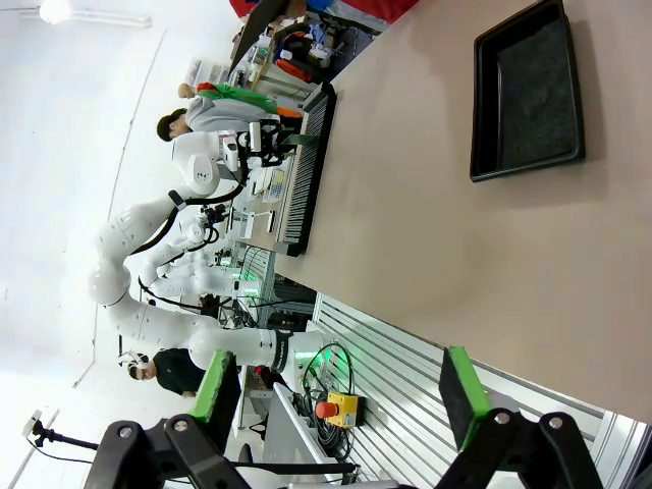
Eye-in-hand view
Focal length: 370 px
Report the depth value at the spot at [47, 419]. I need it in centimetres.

292.9 centimetres

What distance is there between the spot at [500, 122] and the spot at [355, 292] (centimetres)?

38.6 centimetres

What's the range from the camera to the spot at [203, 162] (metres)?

0.950 metres

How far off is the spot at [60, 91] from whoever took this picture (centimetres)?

401.1 centimetres

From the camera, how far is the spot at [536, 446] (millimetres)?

83 millimetres

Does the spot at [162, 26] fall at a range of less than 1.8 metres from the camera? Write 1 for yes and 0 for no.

0

